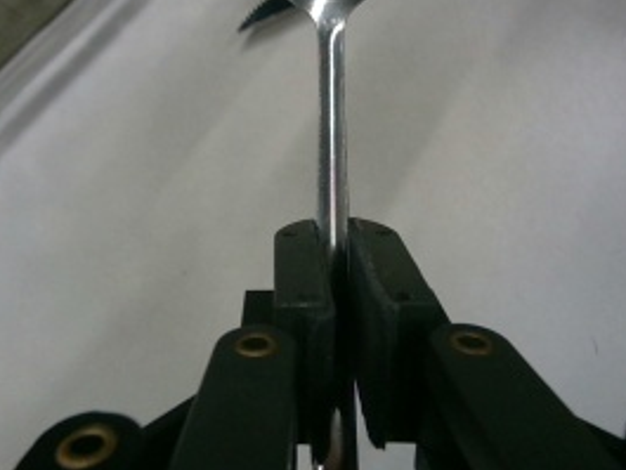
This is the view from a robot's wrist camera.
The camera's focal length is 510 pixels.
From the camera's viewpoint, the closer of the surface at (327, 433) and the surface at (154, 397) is the surface at (327, 433).
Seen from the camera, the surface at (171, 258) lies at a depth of 16.9cm.
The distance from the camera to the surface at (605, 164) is 19.1cm.
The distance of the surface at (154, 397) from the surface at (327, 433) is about 9.1cm.
